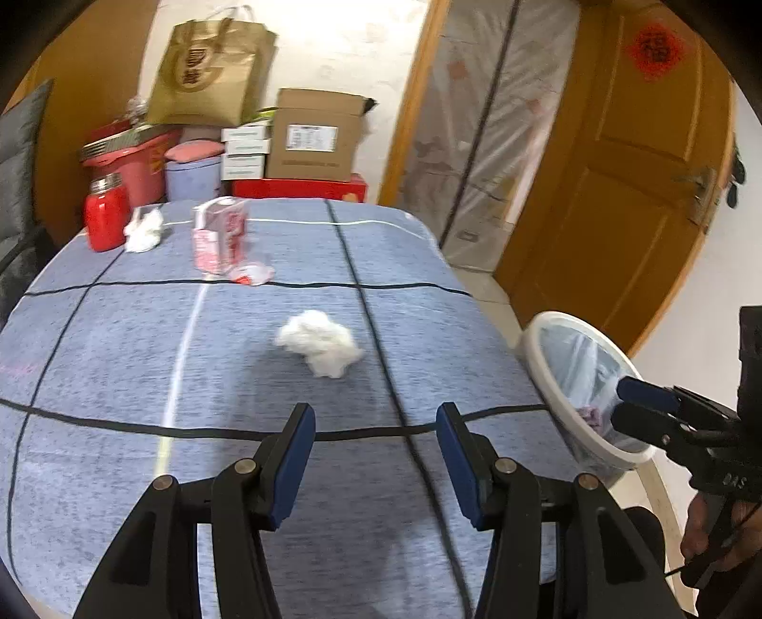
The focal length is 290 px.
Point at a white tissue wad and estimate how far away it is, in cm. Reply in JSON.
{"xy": [326, 344], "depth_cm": 19.1}
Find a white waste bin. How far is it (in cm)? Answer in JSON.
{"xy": [575, 366], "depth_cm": 38.8}
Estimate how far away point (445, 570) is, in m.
0.118
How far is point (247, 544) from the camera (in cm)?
4.7
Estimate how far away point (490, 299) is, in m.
1.439
